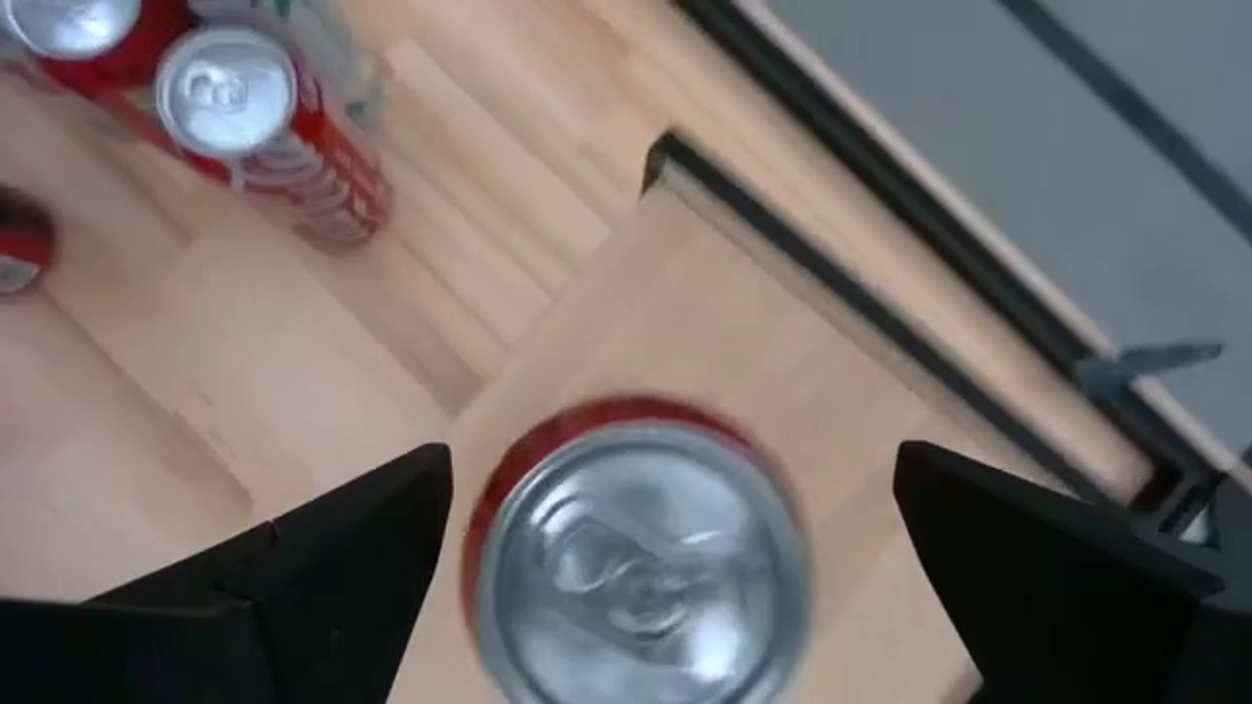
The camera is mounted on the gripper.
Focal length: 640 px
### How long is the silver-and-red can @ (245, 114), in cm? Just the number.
12.6

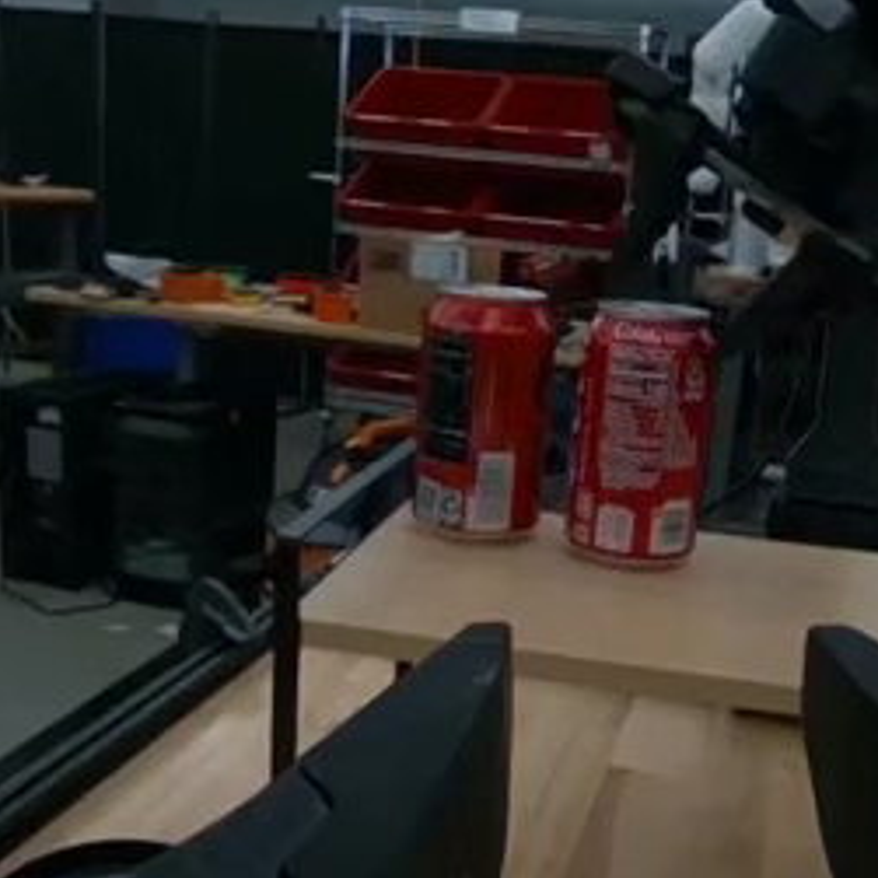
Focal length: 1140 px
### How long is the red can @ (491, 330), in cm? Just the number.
12.1

